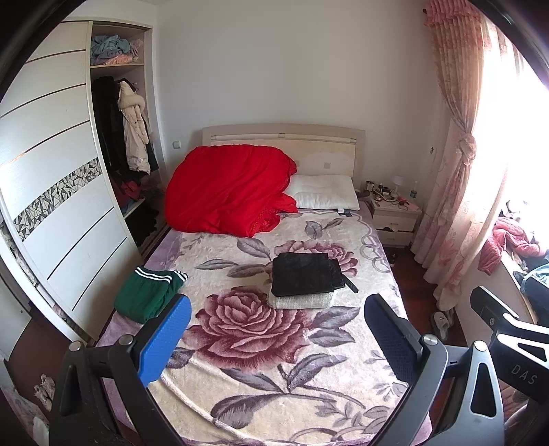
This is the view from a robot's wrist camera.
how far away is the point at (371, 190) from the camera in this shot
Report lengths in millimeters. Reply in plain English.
Looking through the camera, the point at (371, 190) is about 1780 mm away.
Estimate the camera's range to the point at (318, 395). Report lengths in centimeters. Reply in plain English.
From the lens, the point at (318, 395) is about 56.1 cm away.
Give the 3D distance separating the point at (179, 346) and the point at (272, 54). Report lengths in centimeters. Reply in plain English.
The distance separating the point at (179, 346) and the point at (272, 54) is roughly 211.7 cm.
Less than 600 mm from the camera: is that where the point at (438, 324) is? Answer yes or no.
No.
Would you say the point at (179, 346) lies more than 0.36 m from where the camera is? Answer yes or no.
Yes.
